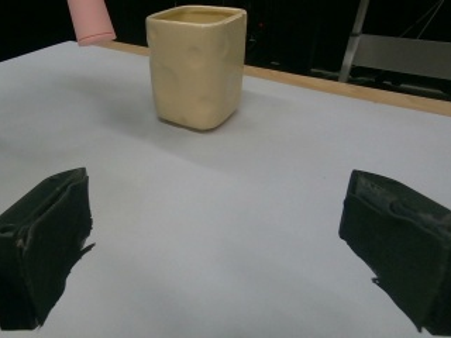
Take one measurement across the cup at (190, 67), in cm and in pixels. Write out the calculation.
Actual size ≈ 9.9 cm
Endpoints: (150, 67), (243, 67)
Apparent size = 243 - 150 = 93 px
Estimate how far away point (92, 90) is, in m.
0.440
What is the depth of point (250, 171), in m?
0.278
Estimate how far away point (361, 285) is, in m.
0.185
